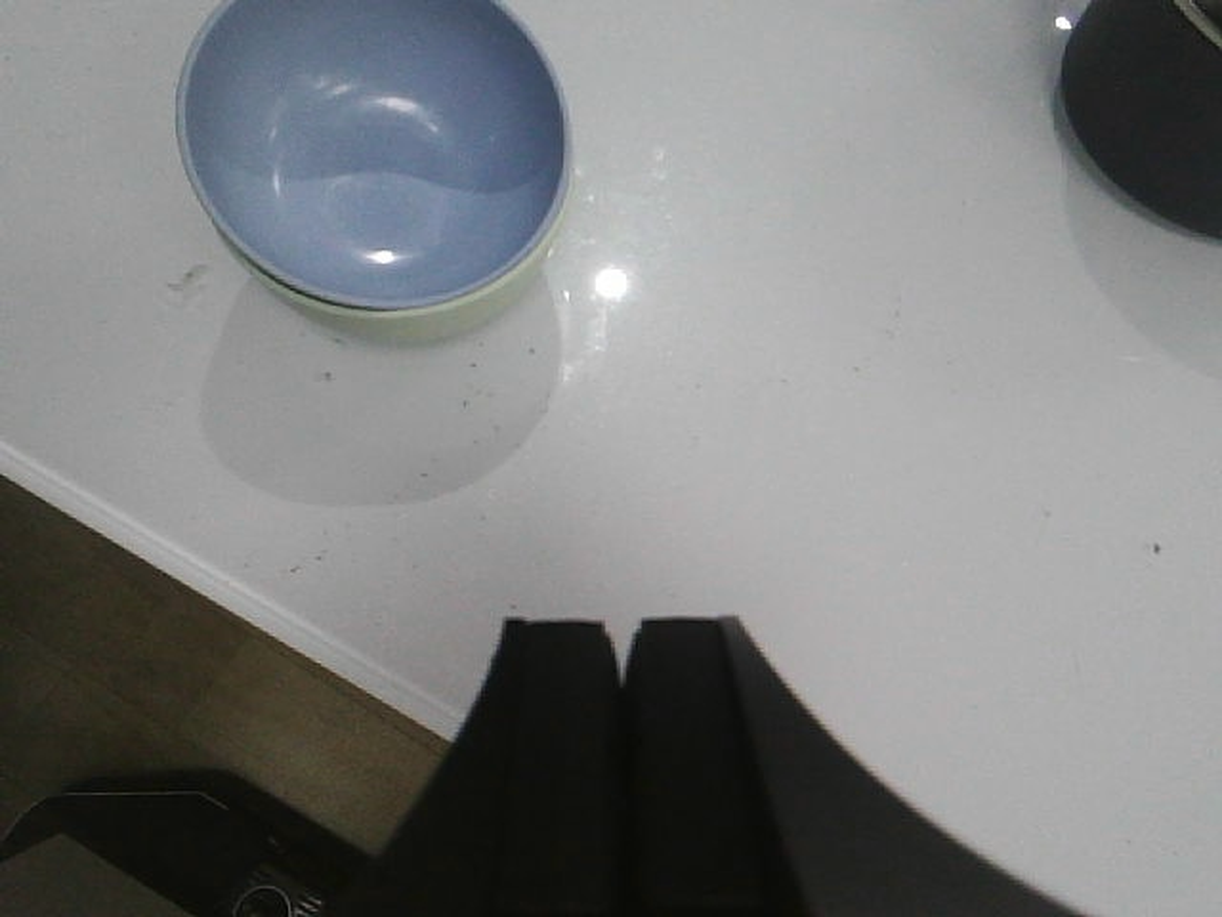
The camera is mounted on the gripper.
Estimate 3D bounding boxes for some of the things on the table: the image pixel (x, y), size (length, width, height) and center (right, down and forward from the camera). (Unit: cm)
light green bowl: [468, 312]; [11.5, 3.2, 5.2]; [-7.5, -5.4, 35.8] cm

